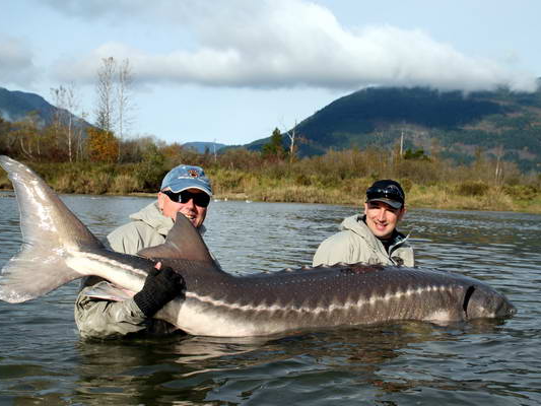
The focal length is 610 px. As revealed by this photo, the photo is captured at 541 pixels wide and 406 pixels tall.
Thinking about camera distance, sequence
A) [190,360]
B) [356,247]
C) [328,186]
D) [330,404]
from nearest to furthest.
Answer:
[330,404] → [190,360] → [356,247] → [328,186]

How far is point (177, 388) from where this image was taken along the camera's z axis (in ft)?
12.0

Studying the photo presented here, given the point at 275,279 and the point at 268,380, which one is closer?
the point at 268,380

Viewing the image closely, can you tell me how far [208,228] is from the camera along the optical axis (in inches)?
588

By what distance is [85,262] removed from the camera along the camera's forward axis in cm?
395

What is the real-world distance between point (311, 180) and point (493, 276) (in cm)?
3161

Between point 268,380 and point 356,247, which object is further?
point 356,247

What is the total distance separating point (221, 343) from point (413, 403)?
1547mm

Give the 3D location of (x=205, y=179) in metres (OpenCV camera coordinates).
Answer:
(-0.52, -0.19, 4.88)

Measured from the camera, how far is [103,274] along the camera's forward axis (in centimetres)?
401

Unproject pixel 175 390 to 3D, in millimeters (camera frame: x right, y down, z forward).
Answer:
(-566, 1111, 3614)

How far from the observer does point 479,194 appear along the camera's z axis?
1519 inches

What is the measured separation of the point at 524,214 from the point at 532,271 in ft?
82.3

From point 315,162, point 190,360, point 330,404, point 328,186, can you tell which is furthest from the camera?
point 315,162

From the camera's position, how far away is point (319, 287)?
4849 mm

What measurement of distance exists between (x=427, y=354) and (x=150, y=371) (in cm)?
202

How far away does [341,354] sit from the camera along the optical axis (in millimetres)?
4386

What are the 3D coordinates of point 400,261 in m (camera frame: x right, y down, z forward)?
(1.29, 0.58, 6.03)

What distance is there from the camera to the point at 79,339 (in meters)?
4.69

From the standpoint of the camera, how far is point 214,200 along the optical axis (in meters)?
32.2

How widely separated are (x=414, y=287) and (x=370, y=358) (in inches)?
44.9

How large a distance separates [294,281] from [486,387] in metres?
1.61

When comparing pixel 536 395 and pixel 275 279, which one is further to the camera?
pixel 275 279
